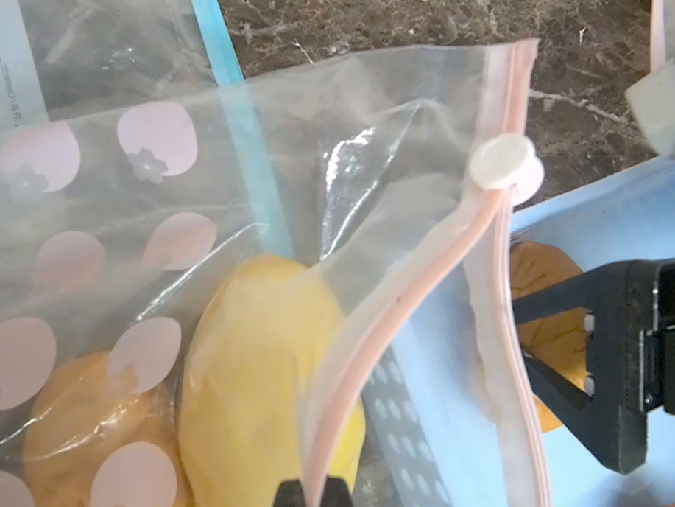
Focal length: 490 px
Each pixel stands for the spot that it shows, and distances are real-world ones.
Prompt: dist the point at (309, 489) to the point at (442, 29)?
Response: Looks like 31.5 cm.

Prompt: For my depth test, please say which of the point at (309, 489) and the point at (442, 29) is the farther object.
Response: The farther one is the point at (442, 29).

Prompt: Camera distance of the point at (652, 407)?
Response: 17.7 cm or so.

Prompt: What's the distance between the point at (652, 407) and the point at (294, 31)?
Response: Just about 24.6 cm.

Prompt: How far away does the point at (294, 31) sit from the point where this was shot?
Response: I'd estimate 29.0 cm.

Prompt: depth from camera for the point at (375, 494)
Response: Approximately 24.2 cm.

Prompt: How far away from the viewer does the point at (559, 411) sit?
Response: The point at (559, 411) sits about 20.1 cm away.

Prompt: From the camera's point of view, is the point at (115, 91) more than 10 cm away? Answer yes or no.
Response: Yes

